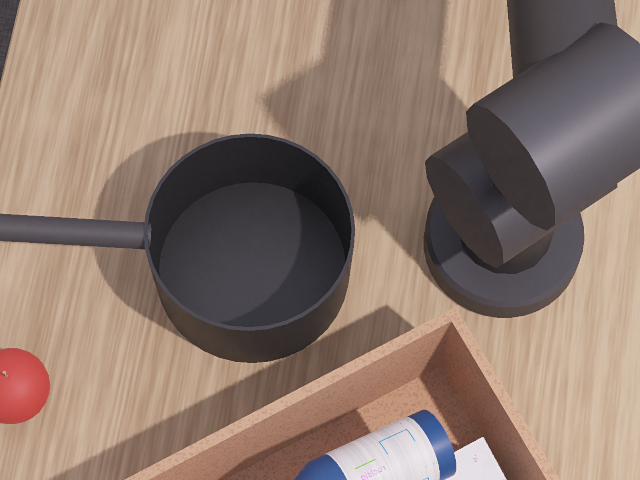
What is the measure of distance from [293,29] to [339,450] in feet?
1.466

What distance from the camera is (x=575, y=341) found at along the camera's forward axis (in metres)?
1.555

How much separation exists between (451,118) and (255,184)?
0.601 feet

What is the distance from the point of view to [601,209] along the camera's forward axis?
159.7cm

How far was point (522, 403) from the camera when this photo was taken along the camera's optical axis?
60.44 inches

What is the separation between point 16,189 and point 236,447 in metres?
0.328

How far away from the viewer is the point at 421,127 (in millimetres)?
1624

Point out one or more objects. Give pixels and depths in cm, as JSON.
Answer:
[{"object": "pot", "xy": [234, 245], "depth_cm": 157.9}]

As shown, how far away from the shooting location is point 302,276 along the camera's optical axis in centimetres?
156.9

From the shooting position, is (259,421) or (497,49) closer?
(259,421)

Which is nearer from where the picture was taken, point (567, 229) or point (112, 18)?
point (567, 229)

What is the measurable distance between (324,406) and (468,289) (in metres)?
0.165

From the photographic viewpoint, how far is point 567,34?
1.286 m

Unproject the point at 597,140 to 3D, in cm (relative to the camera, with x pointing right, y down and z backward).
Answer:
(18.6, -6.7, -123.9)

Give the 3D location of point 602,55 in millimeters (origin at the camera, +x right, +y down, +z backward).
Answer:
(192, -125, -1255)

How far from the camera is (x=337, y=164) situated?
1.611 meters

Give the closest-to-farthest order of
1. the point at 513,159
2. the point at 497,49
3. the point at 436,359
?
the point at 513,159 → the point at 436,359 → the point at 497,49

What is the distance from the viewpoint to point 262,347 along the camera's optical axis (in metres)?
1.505
